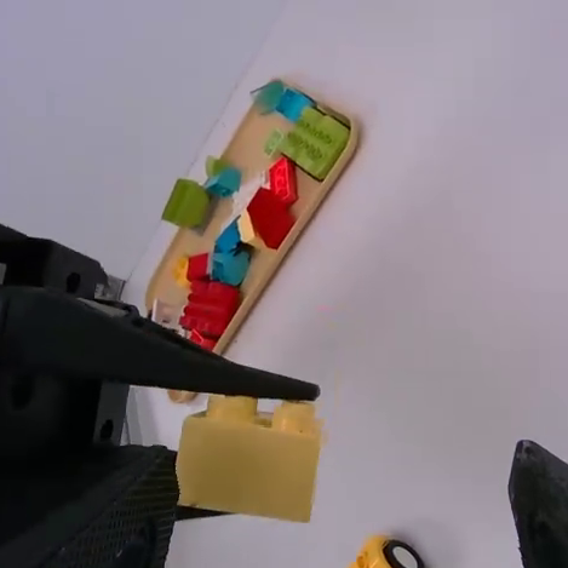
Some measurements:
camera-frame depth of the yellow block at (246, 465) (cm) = 11.2
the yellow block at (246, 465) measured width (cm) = 3.3
